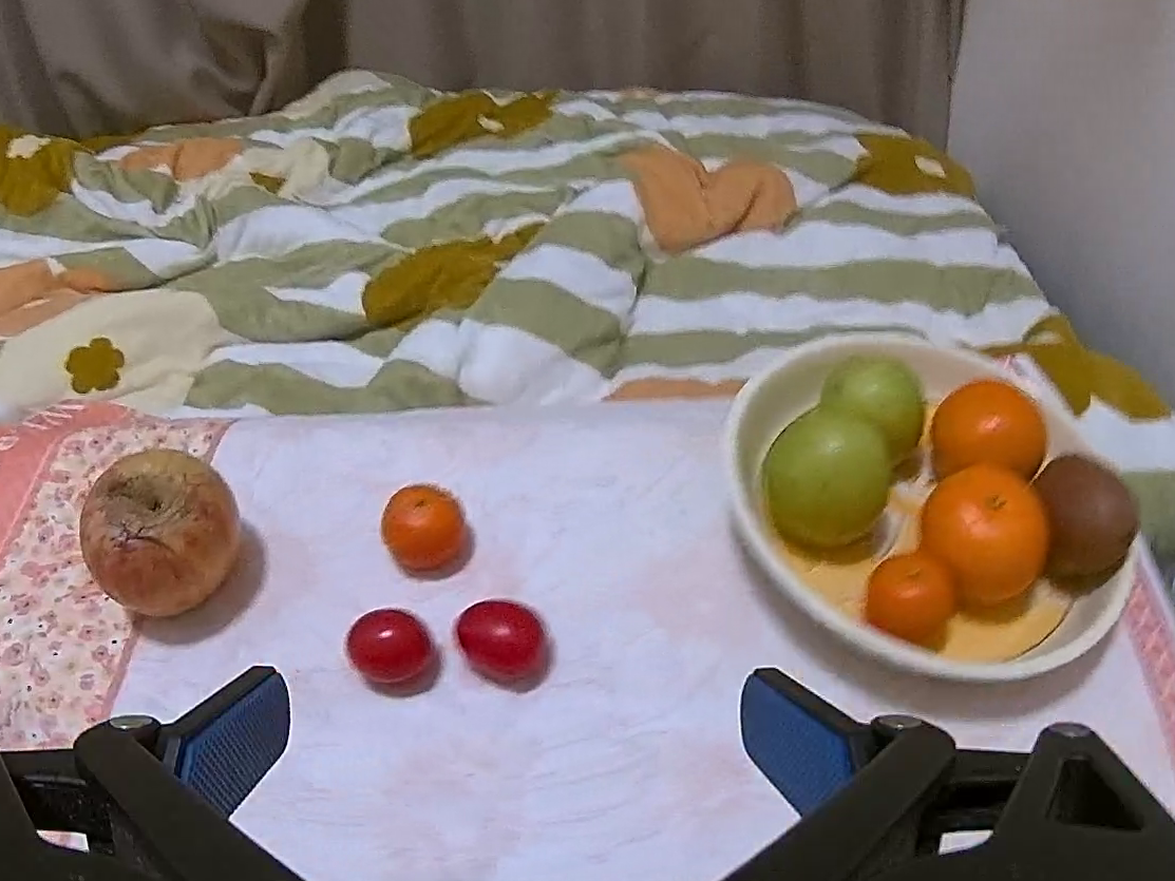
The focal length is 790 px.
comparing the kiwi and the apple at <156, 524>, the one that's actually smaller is the kiwi.
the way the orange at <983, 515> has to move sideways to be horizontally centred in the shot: left.
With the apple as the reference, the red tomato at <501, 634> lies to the right in the picture.
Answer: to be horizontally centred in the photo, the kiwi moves left.
